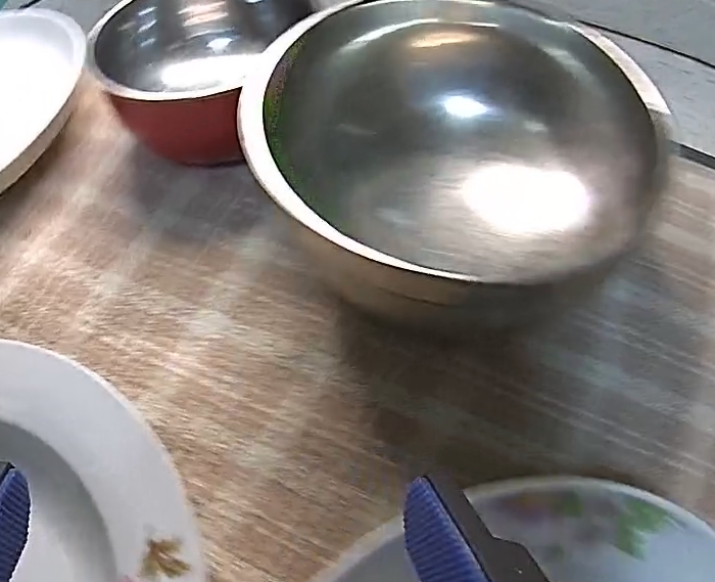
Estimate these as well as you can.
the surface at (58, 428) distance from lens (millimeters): 195
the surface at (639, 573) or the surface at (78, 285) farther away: surface at (78, 285)
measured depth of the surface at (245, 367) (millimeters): 232
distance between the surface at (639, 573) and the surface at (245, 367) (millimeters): 159
